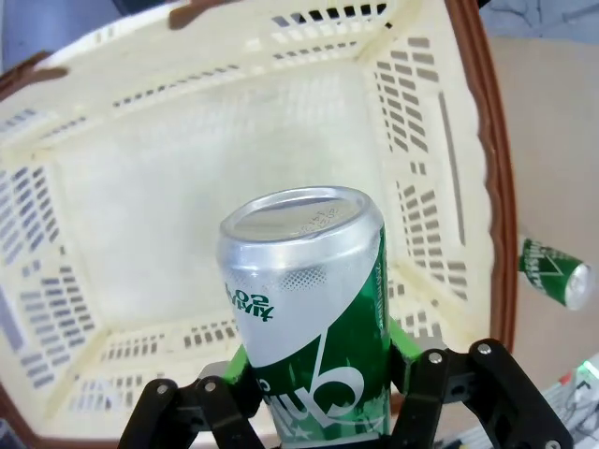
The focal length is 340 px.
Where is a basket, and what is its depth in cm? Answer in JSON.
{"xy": [183, 111], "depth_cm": 31.6}
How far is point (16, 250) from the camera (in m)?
0.232
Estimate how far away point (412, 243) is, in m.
0.324
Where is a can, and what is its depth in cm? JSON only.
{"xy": [302, 262], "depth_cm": 9.1}
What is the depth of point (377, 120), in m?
0.327
